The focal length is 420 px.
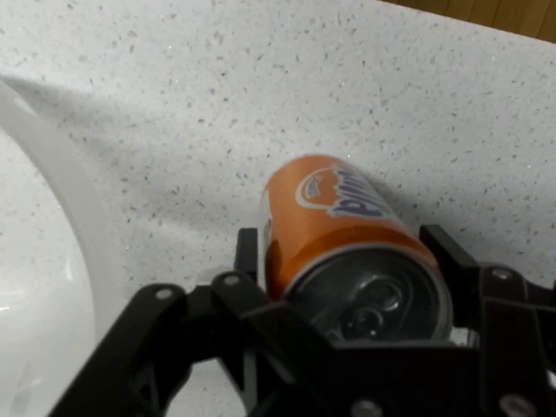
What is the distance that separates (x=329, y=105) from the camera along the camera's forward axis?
0.696 ft

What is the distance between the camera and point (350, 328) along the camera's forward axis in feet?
0.438

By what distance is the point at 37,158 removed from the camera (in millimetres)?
126

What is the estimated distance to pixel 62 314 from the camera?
0.228 m

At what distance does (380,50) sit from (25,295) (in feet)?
0.755

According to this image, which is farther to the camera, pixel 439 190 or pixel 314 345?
pixel 439 190

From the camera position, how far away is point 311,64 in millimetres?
206

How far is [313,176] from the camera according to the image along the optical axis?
18.7 cm

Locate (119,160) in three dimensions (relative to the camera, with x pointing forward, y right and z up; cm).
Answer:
(21.5, -8.2, 2.5)

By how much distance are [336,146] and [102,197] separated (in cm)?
12.5

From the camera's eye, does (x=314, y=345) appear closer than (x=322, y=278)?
Yes

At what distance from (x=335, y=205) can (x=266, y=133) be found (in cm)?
7.6

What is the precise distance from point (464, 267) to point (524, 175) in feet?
0.408

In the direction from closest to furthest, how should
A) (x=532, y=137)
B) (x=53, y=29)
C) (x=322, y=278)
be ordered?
(x=322, y=278) < (x=53, y=29) < (x=532, y=137)

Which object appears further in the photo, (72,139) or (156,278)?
(156,278)

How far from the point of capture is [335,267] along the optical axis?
0.130 m

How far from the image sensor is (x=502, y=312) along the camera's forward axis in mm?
97

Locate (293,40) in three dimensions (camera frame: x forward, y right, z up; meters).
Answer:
(0.202, 0.007, 0.080)

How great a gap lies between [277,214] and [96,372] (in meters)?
0.098

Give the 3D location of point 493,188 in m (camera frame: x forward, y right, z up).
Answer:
(0.230, 0.115, 0.011)

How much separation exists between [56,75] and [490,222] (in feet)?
0.778

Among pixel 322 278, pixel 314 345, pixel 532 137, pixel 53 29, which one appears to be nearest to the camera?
pixel 314 345

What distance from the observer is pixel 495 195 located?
23.1 centimetres
